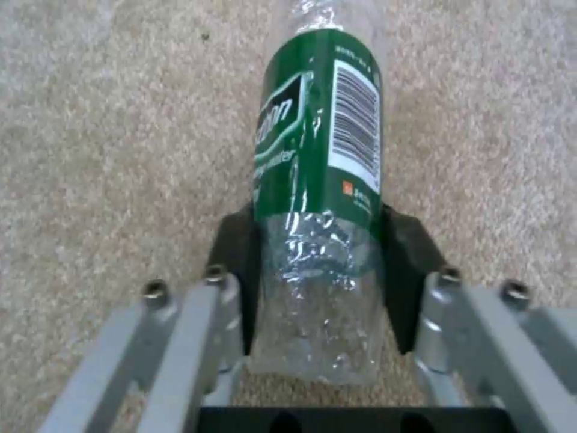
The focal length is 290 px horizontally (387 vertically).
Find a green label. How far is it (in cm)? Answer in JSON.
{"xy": [319, 131], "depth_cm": 10.2}
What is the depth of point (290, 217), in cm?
9.8
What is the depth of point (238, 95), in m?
0.16
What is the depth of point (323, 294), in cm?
9.6
